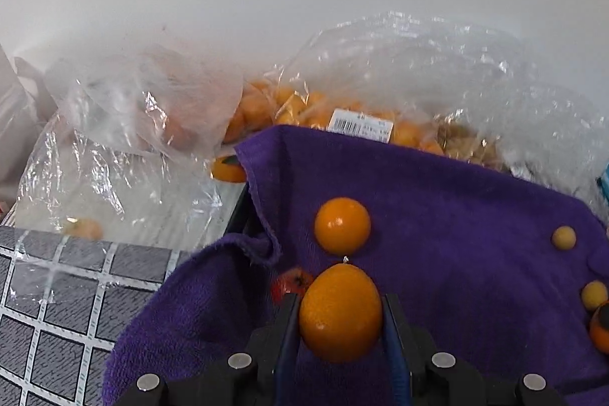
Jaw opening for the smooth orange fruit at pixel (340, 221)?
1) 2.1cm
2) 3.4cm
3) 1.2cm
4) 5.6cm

2

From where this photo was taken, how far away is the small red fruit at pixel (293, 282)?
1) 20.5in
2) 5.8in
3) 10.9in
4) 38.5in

2

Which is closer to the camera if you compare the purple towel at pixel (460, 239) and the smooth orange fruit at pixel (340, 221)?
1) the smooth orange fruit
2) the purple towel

1

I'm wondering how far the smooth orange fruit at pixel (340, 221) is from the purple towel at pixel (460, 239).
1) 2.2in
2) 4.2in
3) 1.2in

2

